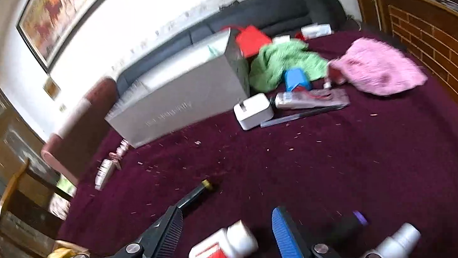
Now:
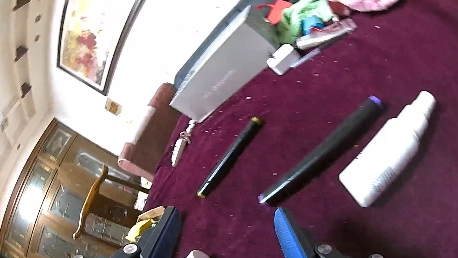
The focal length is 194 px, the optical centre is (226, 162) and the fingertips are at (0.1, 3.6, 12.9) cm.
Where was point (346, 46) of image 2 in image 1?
[332, 124]
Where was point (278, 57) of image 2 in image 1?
[249, 109]
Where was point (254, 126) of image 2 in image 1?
[204, 191]
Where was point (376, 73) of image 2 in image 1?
[363, 176]
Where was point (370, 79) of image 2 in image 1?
[355, 181]
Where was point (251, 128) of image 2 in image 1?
[201, 193]
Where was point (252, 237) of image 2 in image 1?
out of view
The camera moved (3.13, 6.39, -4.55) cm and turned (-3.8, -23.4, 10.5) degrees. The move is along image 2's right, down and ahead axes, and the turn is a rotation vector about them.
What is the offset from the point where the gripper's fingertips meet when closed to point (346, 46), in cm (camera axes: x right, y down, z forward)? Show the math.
In image 1: (332, 124)
Lens distortion: too large to triangulate
Depth ≈ 18.1 cm
Right of the camera ≈ 15.6 cm
Down from the camera ≈ -15.0 cm
From the fingertips = (right, down, depth) − fingertips = (15.6, -15.0, 18.1) − (0.1, 3.6, 12.9) = (15.5, -18.6, 5.2) cm
If I closed now, would that point be between the fingertips? no
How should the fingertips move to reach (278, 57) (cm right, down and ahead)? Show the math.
In image 1: (249, 109)
Lens distortion: too large to triangulate
Depth ≈ 26.6 cm
Right of the camera ≈ 8.2 cm
Down from the camera ≈ -16.4 cm
From the fingertips = (right, down, depth) − fingertips = (8.2, -16.4, 26.6) − (0.1, 3.6, 12.9) = (8.1, -20.0, 13.7) cm
If I closed now, would that point be between the fingertips? no
